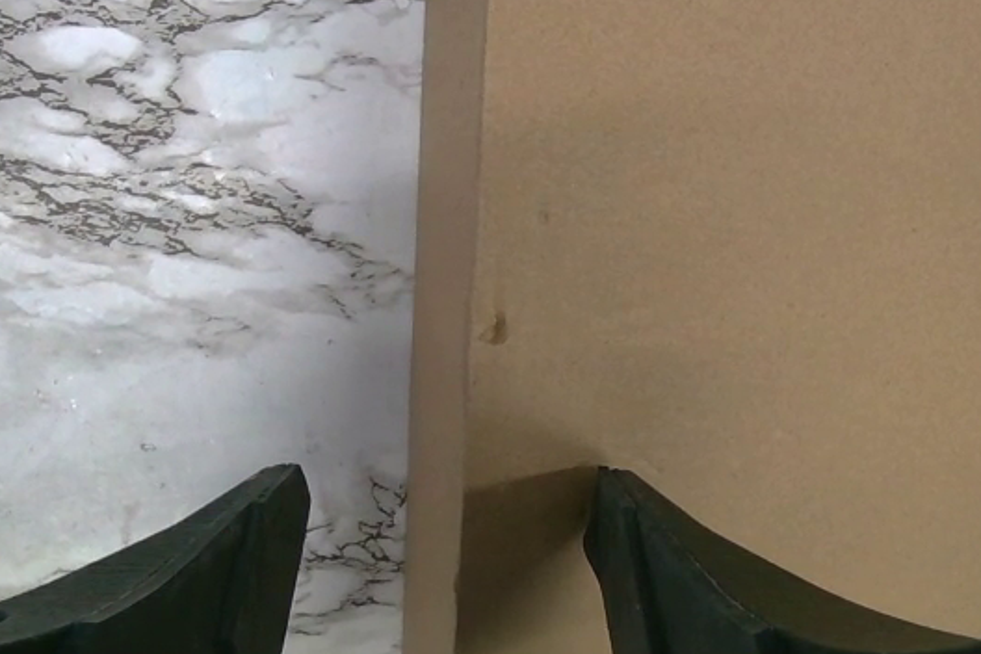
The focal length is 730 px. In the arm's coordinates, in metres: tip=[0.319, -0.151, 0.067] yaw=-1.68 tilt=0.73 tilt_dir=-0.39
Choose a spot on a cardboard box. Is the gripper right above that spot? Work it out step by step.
Cardboard box: at (744, 207)
Spot straight below the gripper: (447, 485)
Error right in the picture: about 0.059 m
Error up in the picture: about 0.057 m
Picture right, in the arm's axes = (cos(yaw), sin(yaw)) = (cos(-1.68), sin(-1.68)) = (-0.109, -0.994)
Picture up, in the arm's axes = (-sin(yaw), cos(yaw)) = (0.994, -0.109)
Move = error right * picture right + error up * picture up = 0.059 * (-0.109, -0.994) + 0.057 * (0.994, -0.109) = (0.050, -0.065) m
Goal = tip + move = (0.319, -0.151) + (0.050, -0.065) = (0.369, -0.216) m
Distance to move = sqrt(0.050^2 + (-0.065)^2) = 0.082 m
Lined up (within 0.02 m)? 0.082 >= 0.02, so no
